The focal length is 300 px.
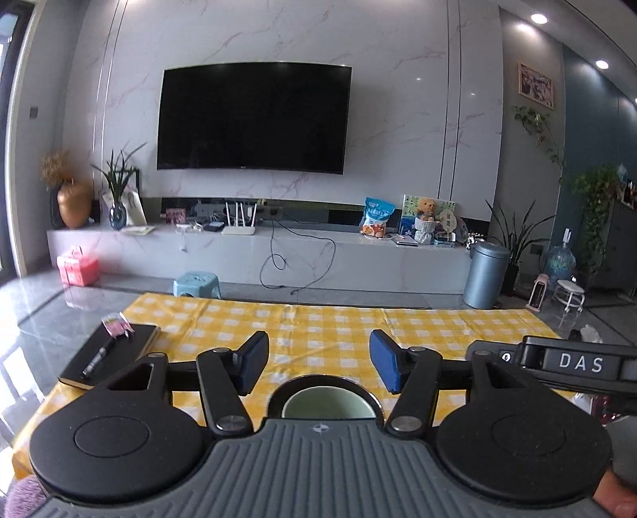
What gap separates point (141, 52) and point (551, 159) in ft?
10.795

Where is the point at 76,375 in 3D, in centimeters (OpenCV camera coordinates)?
(-41.0, 18.4, 35.1)

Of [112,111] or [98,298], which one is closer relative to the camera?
[98,298]

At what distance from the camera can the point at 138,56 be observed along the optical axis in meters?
1.430

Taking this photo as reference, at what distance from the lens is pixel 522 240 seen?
1.816 m

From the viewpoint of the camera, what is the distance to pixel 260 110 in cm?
157.3

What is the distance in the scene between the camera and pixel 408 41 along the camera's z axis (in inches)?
59.39

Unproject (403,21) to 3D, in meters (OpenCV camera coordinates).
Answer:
(0.574, -1.669, 1.451)

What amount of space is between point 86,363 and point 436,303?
175.8cm

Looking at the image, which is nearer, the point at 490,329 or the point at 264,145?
the point at 490,329

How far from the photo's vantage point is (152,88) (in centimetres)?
153.2

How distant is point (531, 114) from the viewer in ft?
5.489

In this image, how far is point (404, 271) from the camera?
1.787m

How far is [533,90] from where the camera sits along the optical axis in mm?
1606

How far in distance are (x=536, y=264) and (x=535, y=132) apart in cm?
113.3

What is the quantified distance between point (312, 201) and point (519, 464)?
6.263 ft

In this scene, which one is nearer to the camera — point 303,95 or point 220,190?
point 303,95
